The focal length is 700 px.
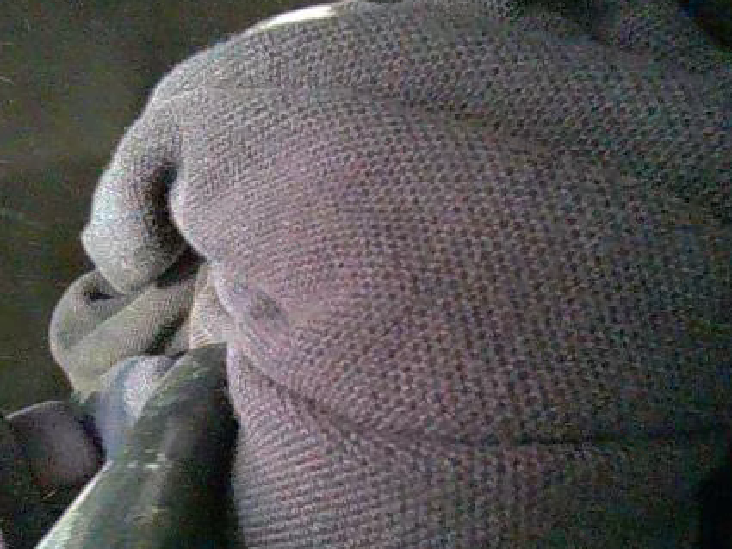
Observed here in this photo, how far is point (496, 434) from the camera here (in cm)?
5.5

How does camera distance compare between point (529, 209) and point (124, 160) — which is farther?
point (124, 160)

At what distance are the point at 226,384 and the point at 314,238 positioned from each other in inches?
1.20

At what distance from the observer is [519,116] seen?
0.063 m

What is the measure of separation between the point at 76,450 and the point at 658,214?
9.3cm

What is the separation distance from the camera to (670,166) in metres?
0.061

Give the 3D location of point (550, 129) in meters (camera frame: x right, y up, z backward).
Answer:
(0.016, 0.013, -0.063)

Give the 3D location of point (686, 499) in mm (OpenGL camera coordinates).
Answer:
(30, -21, -64)

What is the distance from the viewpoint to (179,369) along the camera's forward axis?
91 mm

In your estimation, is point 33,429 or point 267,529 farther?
point 33,429

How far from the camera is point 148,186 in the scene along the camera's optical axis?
90mm

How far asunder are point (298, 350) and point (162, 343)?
2.71 inches

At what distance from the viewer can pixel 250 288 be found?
2.79 inches

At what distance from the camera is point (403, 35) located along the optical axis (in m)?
0.068

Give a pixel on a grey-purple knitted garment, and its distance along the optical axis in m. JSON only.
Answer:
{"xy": [510, 338], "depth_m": 0.056}

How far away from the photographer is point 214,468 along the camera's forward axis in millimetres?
74

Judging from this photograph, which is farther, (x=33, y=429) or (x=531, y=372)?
(x=33, y=429)
